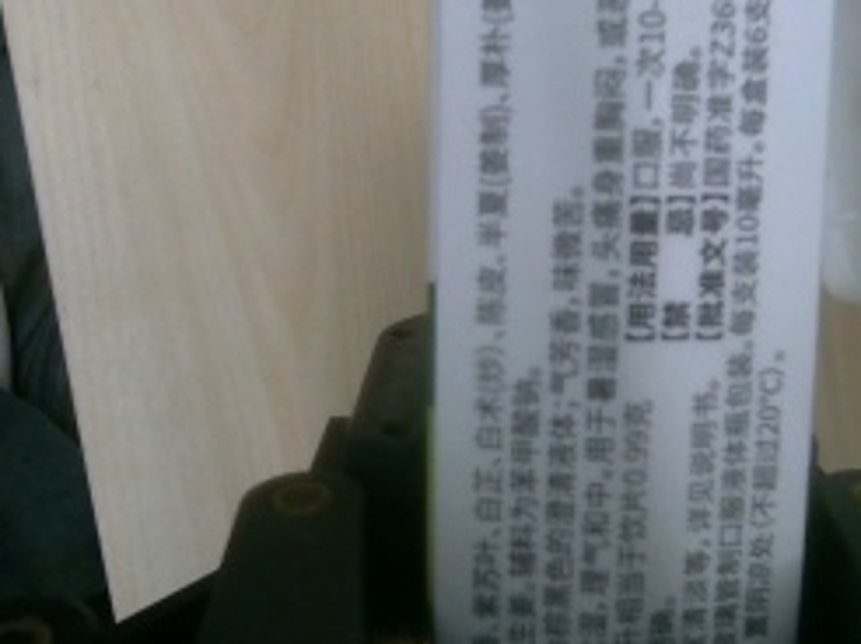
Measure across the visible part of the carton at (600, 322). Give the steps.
Real size ≈ 3.2 cm
Endpoints: (435, 322), (817, 322)
Size in pixels = 817 - 435 = 382 px
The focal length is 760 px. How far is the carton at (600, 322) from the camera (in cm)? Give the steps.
Distance from the camera = focal length * real size / size in pixels = 760 * 3.2 / 382 = 6.4 cm
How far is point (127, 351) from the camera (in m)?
0.202
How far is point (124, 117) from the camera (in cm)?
19.8
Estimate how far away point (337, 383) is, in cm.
20.4
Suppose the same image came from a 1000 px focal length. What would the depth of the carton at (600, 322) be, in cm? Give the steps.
Distance from the camera = focal length * real size / size in pixels = 1000 * 3.2 / 382 = 8.4 cm
